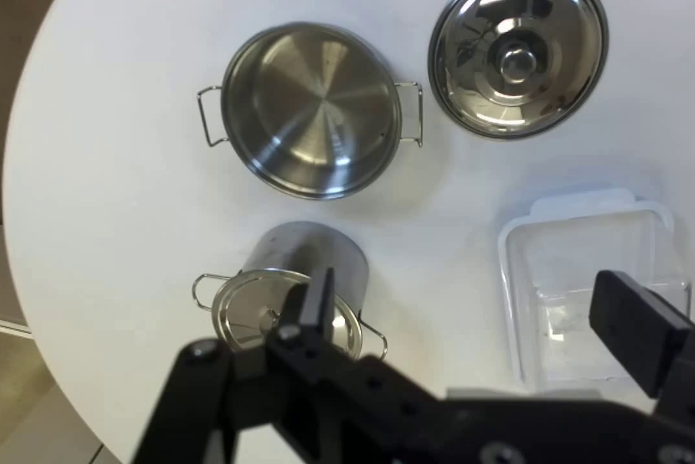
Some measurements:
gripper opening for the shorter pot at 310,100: 4 inches.
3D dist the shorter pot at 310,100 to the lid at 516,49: 5 inches.
